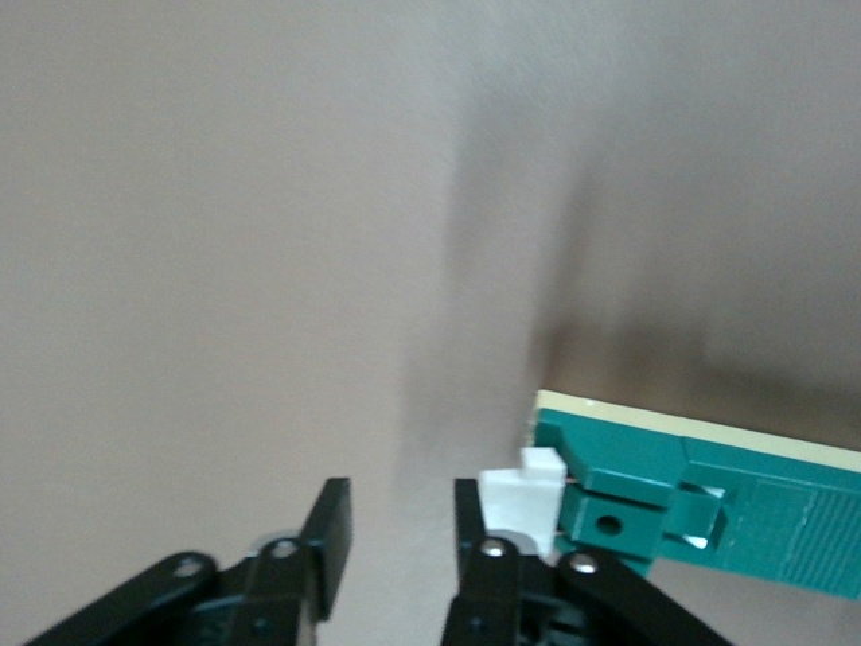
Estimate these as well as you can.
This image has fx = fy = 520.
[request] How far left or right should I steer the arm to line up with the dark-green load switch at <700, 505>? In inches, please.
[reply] 3.9 inches right
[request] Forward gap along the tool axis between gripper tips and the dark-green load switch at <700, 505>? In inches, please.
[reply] 0.3 inches
